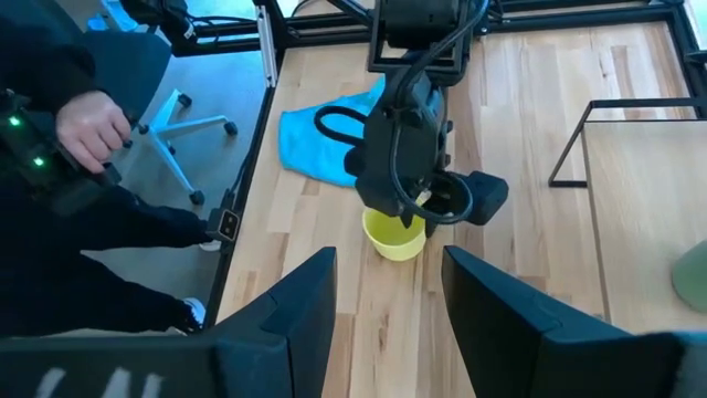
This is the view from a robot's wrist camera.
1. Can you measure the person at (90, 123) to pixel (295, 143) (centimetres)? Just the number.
30.7
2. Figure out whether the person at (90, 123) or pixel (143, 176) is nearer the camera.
person at (90, 123)
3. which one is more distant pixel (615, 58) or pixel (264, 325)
pixel (615, 58)
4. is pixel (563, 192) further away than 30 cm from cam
Yes
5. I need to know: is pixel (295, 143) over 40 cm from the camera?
Yes
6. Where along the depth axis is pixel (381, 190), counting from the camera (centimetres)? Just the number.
34.0
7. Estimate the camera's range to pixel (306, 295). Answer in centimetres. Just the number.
7.1
